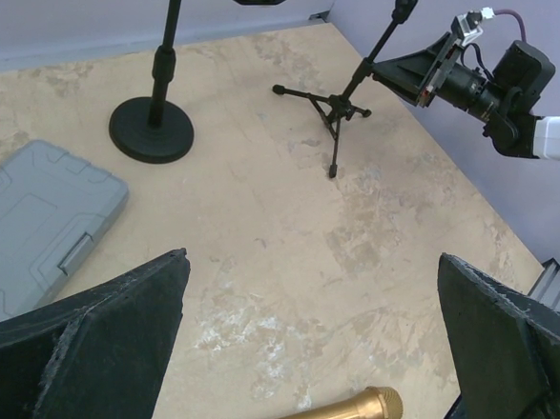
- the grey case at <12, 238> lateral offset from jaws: left by 30.0 cm
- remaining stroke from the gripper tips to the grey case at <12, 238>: 14.6 cm
